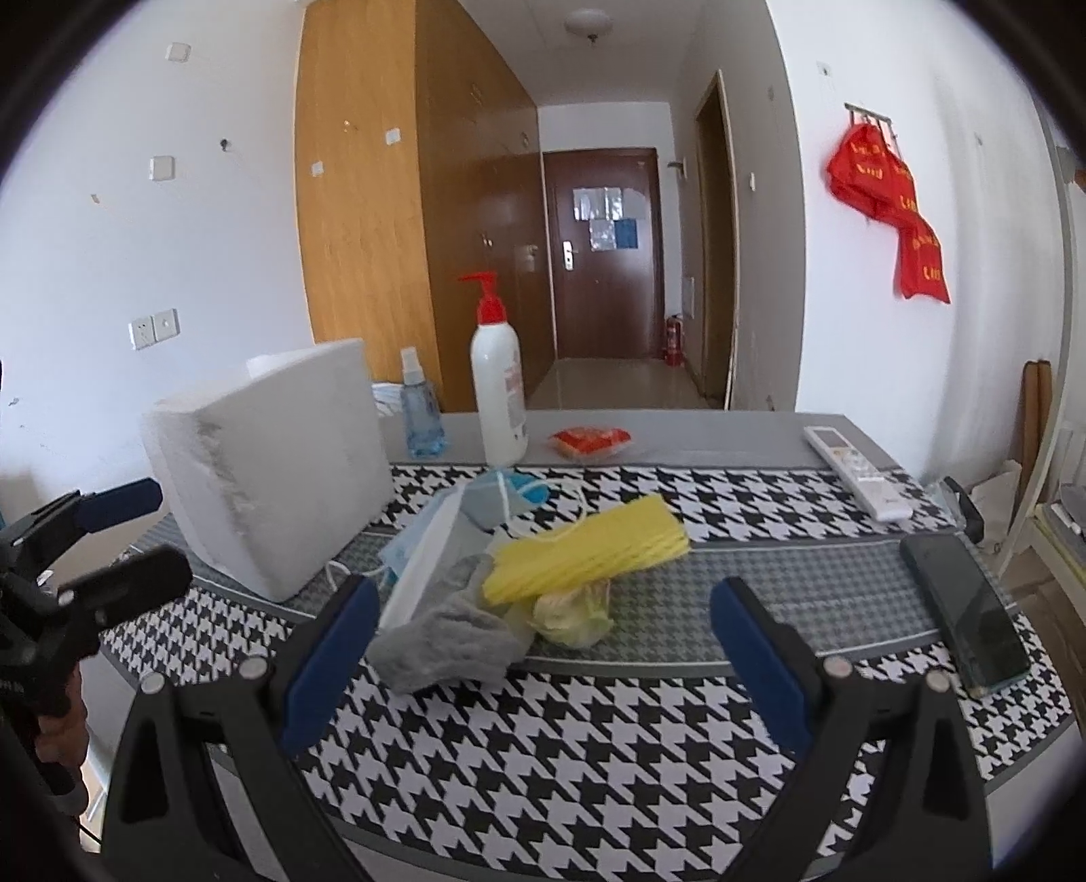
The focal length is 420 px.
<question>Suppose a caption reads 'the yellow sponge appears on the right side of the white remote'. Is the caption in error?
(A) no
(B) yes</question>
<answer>(B)</answer>
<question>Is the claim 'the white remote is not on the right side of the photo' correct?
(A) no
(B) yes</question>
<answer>(A)</answer>
